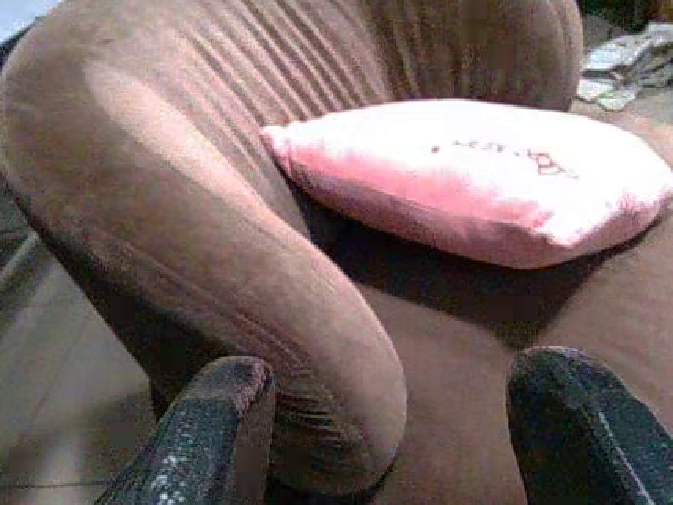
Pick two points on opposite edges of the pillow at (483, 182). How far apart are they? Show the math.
Real span ≈ 40.7 cm
Endpoints: (272, 153), (660, 207)
Span in the image = √((660 − 272)² + (207 − 153)²) = 392 px
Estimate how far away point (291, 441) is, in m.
0.50
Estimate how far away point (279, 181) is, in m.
0.72
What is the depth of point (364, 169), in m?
0.66
